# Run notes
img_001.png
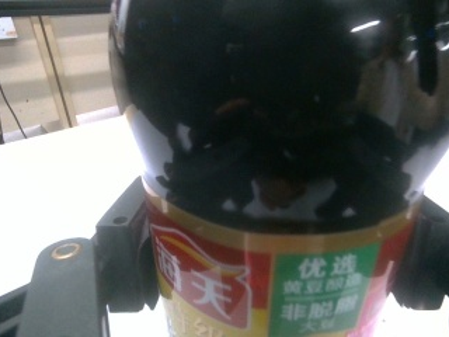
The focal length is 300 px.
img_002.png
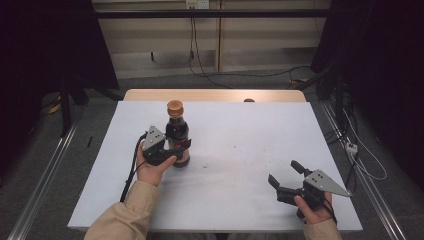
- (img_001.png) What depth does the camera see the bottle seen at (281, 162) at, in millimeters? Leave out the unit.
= 46
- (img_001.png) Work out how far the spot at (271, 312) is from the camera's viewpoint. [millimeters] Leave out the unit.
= 61
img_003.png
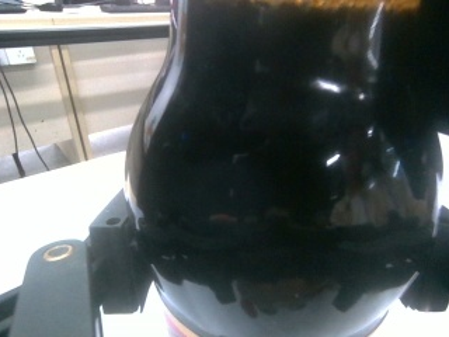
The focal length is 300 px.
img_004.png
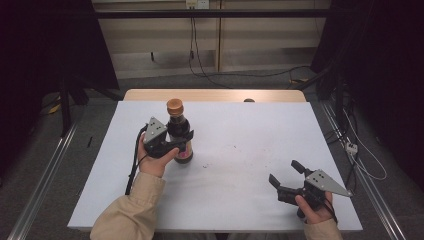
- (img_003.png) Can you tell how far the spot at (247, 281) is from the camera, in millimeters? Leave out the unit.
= 64
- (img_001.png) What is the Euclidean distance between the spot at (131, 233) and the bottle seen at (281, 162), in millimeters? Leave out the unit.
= 45
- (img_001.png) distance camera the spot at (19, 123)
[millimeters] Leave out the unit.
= 1162
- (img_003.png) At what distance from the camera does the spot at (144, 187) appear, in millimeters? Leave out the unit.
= 69
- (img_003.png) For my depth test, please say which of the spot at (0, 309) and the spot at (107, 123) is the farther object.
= spot at (107, 123)
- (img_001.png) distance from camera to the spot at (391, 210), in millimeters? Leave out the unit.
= 53
